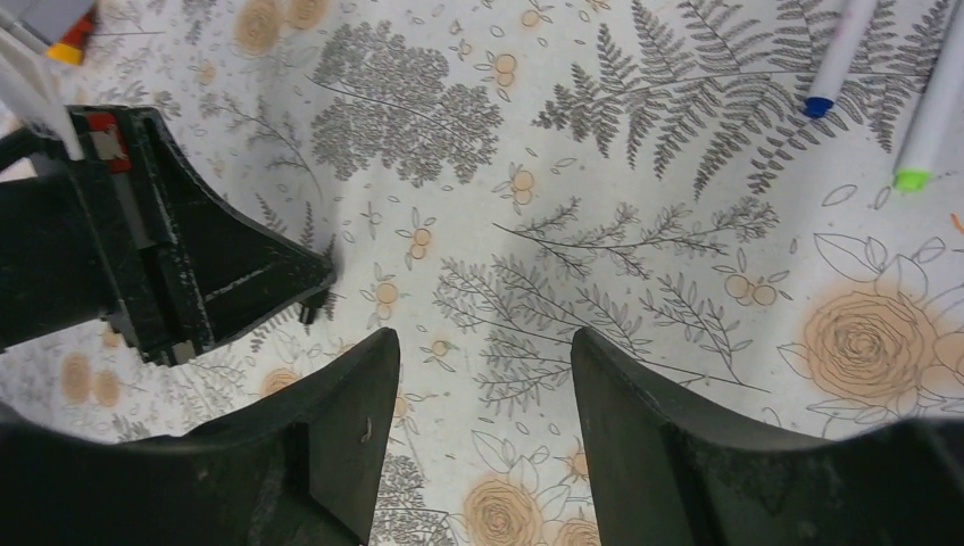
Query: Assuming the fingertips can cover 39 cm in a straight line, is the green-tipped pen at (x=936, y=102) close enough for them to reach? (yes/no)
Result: yes
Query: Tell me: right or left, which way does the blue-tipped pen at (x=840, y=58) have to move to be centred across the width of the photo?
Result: left
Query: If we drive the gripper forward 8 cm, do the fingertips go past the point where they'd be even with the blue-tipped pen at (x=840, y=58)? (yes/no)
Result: no
